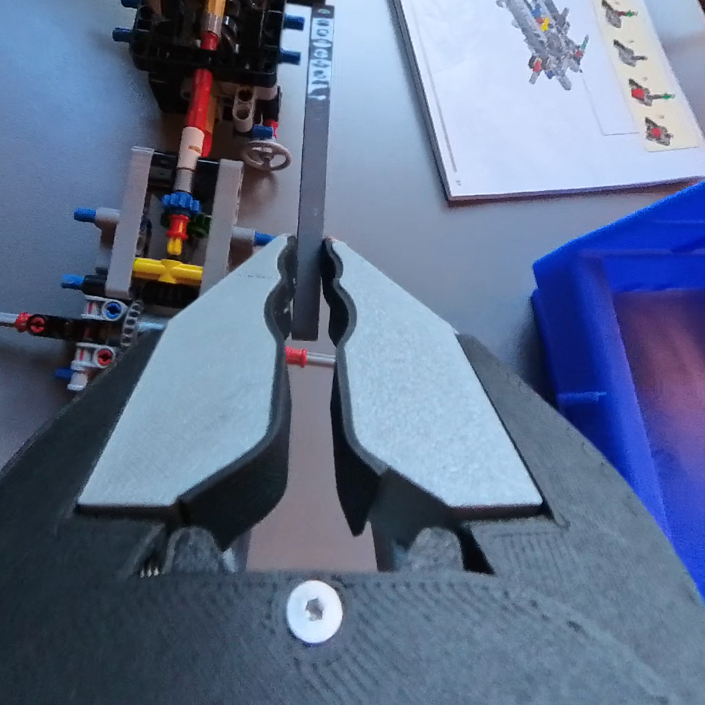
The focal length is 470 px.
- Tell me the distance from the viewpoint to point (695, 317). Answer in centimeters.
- 29.0 cm or so.
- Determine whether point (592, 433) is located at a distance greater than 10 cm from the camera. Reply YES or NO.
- YES
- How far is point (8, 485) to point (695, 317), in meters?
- About 0.334 m.
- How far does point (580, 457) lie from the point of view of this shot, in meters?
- Close to 0.078 m.
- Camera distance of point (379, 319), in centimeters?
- 10.1 cm.
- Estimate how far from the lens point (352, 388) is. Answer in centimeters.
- It's about 8.4 cm away.
